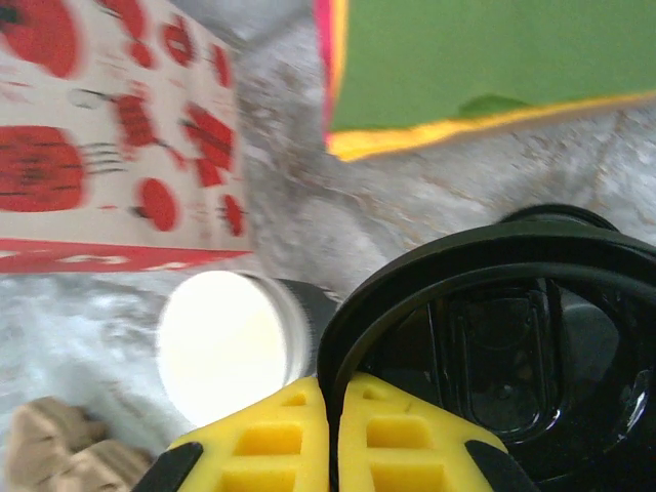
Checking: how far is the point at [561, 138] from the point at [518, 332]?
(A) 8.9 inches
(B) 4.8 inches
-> A
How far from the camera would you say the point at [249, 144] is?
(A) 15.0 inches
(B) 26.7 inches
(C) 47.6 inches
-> A
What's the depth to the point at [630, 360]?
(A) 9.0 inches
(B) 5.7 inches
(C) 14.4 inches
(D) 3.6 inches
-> D
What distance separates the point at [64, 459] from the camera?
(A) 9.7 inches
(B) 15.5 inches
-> B
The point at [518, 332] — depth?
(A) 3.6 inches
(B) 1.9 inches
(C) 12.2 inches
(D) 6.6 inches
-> A
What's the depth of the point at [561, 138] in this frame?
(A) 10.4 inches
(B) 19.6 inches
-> A
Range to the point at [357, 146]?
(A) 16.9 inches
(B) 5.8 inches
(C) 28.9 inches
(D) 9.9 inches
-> D
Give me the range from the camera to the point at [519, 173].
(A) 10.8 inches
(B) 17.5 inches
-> A
